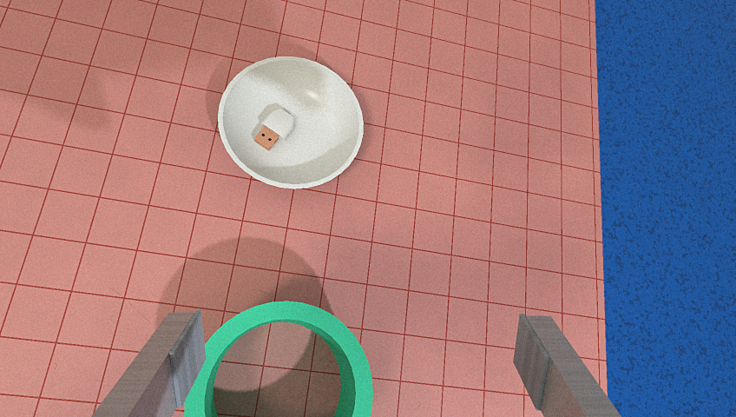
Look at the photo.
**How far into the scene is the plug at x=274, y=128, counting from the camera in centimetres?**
31.4cm.

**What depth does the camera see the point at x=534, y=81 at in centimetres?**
38.7cm.

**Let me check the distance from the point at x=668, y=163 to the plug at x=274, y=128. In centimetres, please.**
147.8cm.

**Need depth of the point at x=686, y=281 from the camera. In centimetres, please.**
132.3cm.

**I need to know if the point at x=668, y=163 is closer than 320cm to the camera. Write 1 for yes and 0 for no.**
1

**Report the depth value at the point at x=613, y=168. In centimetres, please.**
137.1cm.

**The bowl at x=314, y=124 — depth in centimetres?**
33.0cm.

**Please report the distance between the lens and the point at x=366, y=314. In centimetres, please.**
30.7cm.

